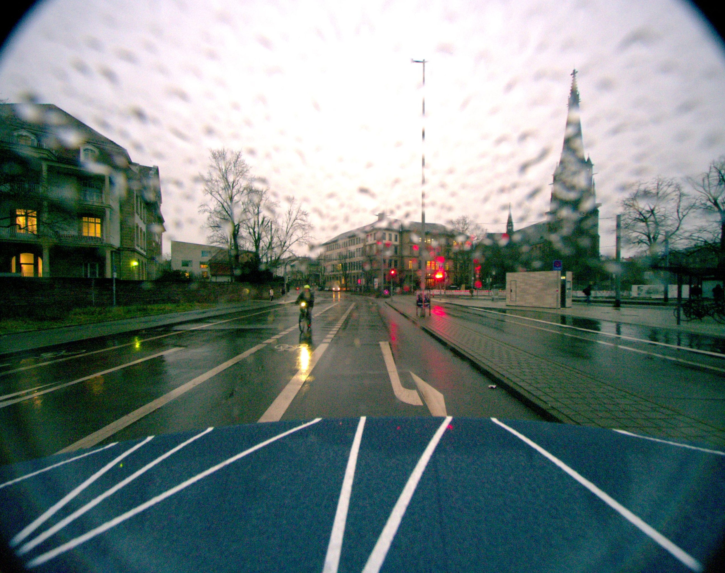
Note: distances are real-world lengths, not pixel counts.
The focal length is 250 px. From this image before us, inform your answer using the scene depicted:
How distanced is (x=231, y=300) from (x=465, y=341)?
1143 inches

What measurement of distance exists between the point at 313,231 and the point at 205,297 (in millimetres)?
16095

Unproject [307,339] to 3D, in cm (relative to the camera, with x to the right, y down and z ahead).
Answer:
(-197, 173, 885)

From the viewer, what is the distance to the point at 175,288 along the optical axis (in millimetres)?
24696

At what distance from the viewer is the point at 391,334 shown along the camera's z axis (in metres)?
9.04

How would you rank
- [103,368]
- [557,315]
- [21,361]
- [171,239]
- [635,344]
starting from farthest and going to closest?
[171,239], [557,315], [635,344], [21,361], [103,368]

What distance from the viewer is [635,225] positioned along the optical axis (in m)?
41.8

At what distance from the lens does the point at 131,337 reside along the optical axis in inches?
383

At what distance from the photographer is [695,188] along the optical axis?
40.3 metres

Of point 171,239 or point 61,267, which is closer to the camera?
point 61,267

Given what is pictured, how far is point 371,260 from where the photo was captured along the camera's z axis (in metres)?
73.0

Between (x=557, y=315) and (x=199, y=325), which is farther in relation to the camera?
(x=557, y=315)

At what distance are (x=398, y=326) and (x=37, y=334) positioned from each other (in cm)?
1330

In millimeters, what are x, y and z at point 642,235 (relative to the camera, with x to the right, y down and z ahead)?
(45585, -8719, 41730)

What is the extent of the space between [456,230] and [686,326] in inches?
2268

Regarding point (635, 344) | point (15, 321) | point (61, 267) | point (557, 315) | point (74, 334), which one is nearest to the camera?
point (635, 344)

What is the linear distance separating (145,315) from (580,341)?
19.9 meters

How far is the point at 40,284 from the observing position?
18895 mm

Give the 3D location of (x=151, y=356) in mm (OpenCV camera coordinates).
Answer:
(-5622, 1781, 6732)

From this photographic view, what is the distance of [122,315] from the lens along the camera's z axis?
46.0 ft

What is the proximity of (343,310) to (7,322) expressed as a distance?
15.1 meters

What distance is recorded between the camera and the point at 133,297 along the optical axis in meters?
22.3

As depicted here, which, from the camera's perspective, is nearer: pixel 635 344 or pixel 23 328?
pixel 635 344
